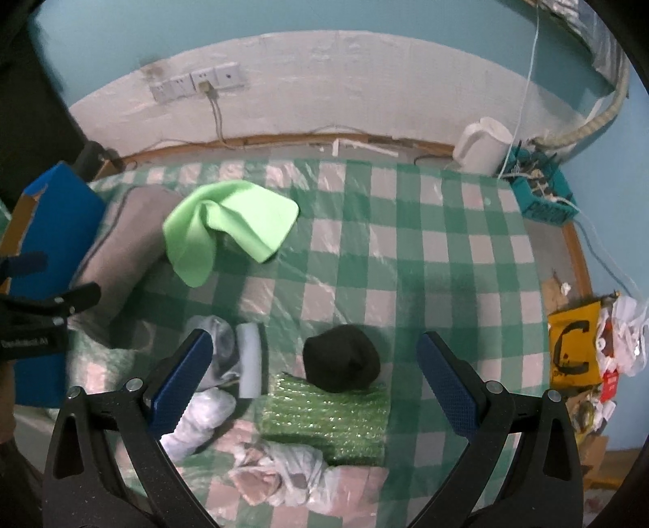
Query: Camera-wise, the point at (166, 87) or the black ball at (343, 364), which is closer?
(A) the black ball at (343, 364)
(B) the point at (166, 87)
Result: A
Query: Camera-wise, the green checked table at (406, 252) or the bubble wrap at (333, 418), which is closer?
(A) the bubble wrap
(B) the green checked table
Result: A
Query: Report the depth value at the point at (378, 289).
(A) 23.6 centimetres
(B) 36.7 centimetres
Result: A
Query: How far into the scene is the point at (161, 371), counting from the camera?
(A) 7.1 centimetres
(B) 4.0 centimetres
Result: A
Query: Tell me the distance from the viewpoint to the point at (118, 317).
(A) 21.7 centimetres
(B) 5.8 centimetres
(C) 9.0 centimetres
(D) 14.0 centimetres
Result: A
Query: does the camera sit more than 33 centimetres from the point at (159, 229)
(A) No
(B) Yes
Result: A
